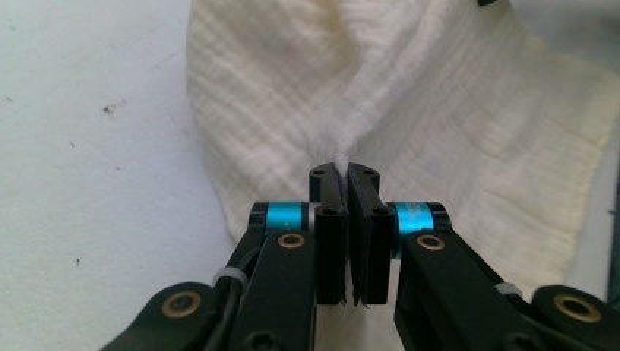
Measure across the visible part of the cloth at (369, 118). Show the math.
Real size: about 23.2 cm
Opposite edges: (189, 83), (596, 163)
Size in the image = sqrt((596 - 189)^2 + (163 - 83)^2) = 415 px
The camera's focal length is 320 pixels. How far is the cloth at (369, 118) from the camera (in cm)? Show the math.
Depth = focal length * real size / size in the image = 320 * 23.2 / 415 = 17.9 cm
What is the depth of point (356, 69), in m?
0.158
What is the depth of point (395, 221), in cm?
8.0
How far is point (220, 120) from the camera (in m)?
0.162
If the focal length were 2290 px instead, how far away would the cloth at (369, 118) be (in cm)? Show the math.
Depth = focal length * real size / size in the image = 2290 * 23.2 / 415 = 128.0 cm
